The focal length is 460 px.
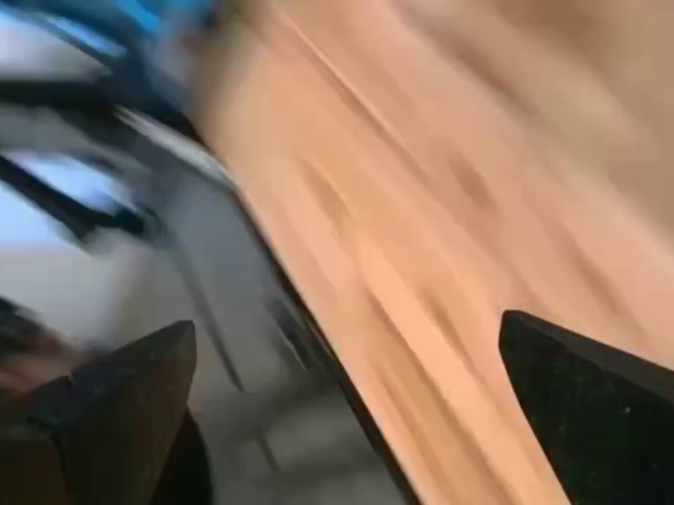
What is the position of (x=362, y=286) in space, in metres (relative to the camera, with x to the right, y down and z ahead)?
(0.028, 0.038, 0.511)

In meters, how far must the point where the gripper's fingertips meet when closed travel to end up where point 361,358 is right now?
0.417

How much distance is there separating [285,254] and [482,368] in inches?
11.88

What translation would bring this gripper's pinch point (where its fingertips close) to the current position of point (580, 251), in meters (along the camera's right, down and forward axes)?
(0.178, -0.019, 0.241)

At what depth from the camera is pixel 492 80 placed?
399 mm

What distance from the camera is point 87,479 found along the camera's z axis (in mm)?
62

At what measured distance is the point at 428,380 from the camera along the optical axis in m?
0.449

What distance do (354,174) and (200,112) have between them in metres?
0.409

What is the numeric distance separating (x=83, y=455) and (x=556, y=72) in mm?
400

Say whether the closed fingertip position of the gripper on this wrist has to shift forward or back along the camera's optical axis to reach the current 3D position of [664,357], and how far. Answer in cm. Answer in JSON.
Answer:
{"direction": "forward", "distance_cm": 20.5}

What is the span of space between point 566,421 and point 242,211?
644 mm

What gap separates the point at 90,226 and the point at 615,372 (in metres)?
0.842

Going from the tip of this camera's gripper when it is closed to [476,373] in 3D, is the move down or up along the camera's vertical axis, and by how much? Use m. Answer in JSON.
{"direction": "down", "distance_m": 0.089}

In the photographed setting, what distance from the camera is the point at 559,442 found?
0.087m

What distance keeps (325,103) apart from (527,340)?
1.654ft

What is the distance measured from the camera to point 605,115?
0.338m

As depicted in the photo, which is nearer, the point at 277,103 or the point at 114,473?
the point at 114,473

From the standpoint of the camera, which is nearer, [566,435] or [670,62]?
[566,435]

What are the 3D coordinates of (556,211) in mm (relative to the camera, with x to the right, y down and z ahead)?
(168, -32, 363)

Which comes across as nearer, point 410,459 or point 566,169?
point 566,169

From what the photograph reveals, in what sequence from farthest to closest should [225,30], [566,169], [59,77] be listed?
1. [225,30]
2. [59,77]
3. [566,169]

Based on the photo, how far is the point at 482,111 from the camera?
40.6cm

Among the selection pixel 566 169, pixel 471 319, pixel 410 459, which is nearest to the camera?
pixel 566 169

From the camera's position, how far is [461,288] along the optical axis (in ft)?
1.390

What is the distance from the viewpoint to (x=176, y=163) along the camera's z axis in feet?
2.715

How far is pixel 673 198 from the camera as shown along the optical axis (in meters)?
0.311

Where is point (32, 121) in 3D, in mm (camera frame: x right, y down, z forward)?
(-428, -185, 607)
